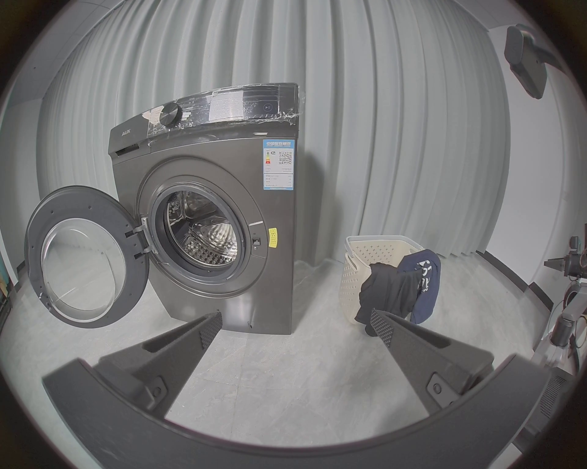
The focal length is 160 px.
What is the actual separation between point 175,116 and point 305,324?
86.0 cm

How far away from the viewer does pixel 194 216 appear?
2.272 ft

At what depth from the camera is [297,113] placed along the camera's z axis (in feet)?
0.90

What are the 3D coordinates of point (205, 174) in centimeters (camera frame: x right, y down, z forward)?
(-20.9, -14.3, 33.8)

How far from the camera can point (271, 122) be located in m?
0.28

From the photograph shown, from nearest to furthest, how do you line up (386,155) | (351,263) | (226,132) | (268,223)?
(226,132) < (268,223) < (351,263) < (386,155)

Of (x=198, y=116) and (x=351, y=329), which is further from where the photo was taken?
(x=351, y=329)

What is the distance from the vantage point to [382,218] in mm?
919

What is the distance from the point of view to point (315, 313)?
73.1cm

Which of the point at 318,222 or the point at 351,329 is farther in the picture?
the point at 318,222

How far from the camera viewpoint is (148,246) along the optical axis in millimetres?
417

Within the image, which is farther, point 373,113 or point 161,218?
point 373,113

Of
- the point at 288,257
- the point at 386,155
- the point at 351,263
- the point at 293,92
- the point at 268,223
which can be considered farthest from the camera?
the point at 386,155

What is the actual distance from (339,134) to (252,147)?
69.4cm

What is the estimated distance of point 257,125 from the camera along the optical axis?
0.28 meters

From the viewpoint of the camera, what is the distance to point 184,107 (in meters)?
0.26

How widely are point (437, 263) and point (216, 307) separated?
0.88 meters

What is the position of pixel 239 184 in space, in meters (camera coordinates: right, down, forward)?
(-0.123, -0.115, 0.346)

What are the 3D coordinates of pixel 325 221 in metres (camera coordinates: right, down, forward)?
(0.197, -0.075, 0.949)

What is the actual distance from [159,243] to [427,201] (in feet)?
4.85

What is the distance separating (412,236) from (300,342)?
3.525 ft

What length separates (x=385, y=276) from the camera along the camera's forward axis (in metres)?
0.47

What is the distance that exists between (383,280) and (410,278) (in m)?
0.15
